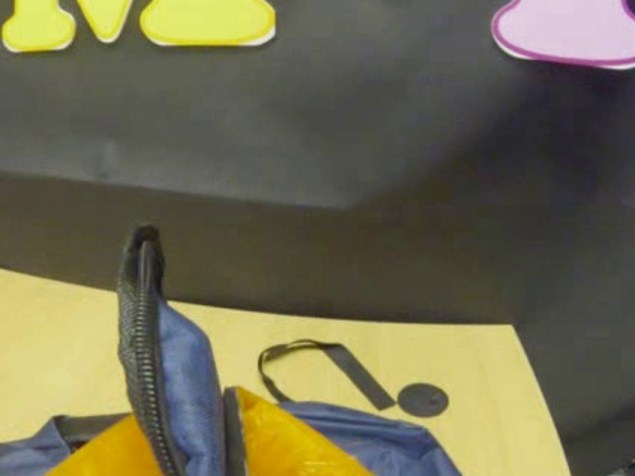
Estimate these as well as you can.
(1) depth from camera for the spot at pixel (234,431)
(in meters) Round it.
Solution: 0.12 m.
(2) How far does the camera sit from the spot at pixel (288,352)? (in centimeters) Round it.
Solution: 53 cm.
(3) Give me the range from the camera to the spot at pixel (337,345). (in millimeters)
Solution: 546 mm.
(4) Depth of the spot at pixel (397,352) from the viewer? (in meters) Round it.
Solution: 0.55 m.
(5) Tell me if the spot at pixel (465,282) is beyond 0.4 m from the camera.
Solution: Yep.
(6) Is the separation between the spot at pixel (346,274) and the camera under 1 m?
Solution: Yep.
